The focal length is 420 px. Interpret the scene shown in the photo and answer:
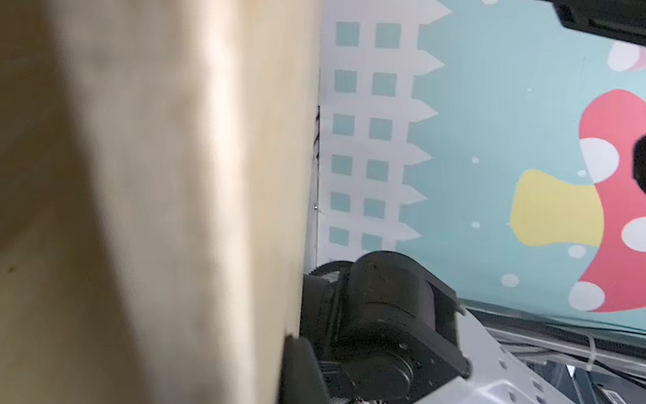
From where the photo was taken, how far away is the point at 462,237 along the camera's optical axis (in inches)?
25.59

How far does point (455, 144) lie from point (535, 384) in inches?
12.09

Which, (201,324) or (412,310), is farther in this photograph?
(412,310)

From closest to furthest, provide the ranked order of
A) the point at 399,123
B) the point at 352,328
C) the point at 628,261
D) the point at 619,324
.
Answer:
the point at 352,328 → the point at 399,123 → the point at 628,261 → the point at 619,324

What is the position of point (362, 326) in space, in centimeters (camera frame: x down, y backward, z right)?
(6.9, -28.9, 2.1)

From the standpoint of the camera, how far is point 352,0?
0.504 m

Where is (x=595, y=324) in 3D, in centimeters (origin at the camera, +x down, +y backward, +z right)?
(14.3, -68.0, 35.2)

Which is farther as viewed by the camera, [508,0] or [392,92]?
[392,92]

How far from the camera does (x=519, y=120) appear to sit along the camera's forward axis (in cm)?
54.6

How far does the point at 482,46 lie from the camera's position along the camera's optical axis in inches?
19.92

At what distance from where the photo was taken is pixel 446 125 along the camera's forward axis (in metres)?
0.567

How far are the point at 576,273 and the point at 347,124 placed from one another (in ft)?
1.115

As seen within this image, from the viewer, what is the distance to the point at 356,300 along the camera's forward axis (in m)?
0.303

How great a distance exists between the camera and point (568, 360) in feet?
2.235

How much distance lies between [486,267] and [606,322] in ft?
0.513

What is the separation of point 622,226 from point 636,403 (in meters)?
0.220

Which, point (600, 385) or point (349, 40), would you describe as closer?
point (349, 40)

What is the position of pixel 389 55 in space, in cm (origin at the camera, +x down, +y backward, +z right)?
(-17.3, -53.2, 8.1)

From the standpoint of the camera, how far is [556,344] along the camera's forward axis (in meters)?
0.671

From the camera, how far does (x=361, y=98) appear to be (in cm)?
56.9

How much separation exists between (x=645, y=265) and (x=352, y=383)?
0.492m

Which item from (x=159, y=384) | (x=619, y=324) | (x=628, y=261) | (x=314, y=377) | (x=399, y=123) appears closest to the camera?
(x=159, y=384)

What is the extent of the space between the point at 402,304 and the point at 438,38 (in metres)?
0.331
